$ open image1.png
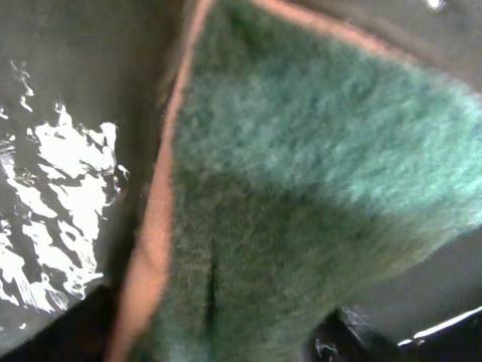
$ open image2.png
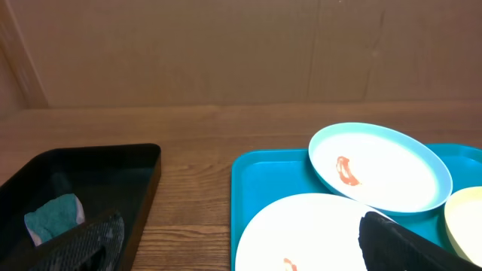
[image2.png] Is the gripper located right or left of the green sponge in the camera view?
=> right
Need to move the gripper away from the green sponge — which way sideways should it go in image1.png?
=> left
